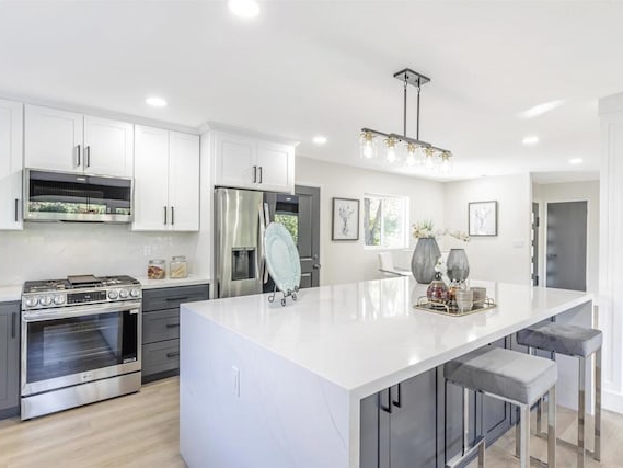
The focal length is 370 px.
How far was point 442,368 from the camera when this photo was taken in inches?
70.9

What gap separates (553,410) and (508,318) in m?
0.42

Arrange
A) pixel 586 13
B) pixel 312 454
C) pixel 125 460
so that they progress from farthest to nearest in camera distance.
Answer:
pixel 125 460 > pixel 586 13 > pixel 312 454

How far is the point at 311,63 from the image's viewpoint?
2229mm

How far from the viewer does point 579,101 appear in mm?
2773

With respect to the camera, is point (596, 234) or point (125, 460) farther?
point (596, 234)

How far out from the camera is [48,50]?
2117 millimetres

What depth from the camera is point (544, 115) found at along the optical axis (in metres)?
3.13

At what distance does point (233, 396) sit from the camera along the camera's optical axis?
4.88ft

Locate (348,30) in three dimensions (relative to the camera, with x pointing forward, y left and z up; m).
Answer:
(1.86, -0.19, 1.04)

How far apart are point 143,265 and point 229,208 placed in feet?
3.43

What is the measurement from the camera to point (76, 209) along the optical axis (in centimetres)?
299

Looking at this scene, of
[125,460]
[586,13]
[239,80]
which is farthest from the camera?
[239,80]

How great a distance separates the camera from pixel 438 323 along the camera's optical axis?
1650 millimetres

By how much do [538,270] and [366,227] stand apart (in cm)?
419

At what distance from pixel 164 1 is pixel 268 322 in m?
1.52

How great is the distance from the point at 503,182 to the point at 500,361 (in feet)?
18.0

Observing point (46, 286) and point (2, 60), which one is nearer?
point (2, 60)

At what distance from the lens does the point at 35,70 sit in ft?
7.78

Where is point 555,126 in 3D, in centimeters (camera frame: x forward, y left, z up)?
(345, -234, 103)

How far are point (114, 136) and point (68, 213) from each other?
0.76 metres

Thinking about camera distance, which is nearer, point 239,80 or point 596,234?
point 239,80

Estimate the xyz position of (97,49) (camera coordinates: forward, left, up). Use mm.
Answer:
(2097, 1205, 1040)
